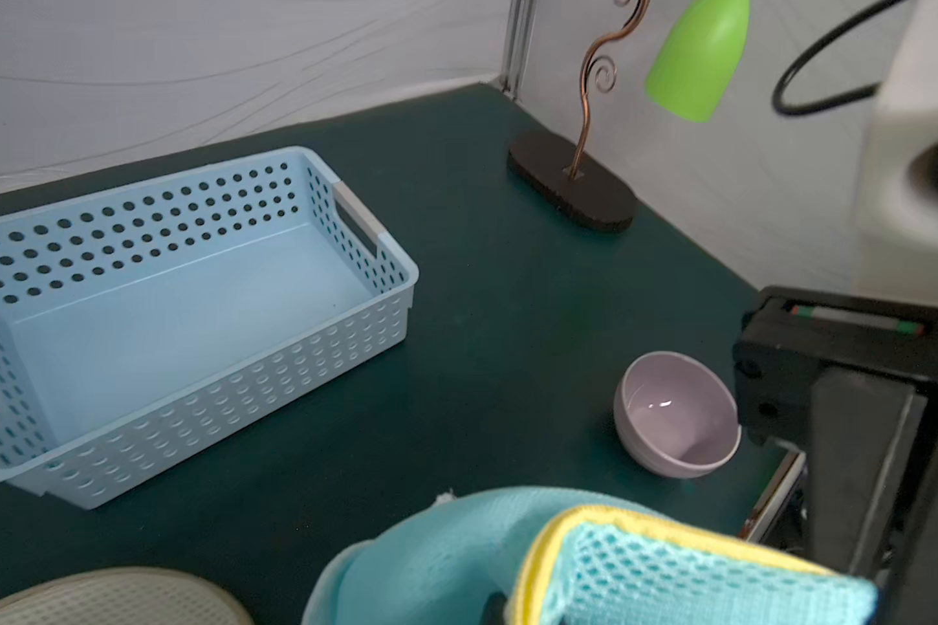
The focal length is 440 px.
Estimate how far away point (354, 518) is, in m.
0.35
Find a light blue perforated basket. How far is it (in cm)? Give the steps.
Pixel: (122, 320)
Edge pixels: (135, 184), (201, 449)
Apparent span = √((201 - 135)² + (449 - 184)²) = 273 px
Physical span ≈ 22.5 cm
Depth = focal length × physical span / apparent span = 440 × 22.5 / 273 = 36.3 cm
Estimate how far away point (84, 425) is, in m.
0.34
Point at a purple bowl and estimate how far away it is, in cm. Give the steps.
Pixel: (674, 407)
Edge pixels: (647, 469), (705, 367)
Apparent span = √((705 - 647)² + (469 - 367)²) = 117 px
Physical span ≈ 11.3 cm
Depth = focal length × physical span / apparent span = 440 × 11.3 / 117 = 42.5 cm
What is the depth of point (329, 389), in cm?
40.1
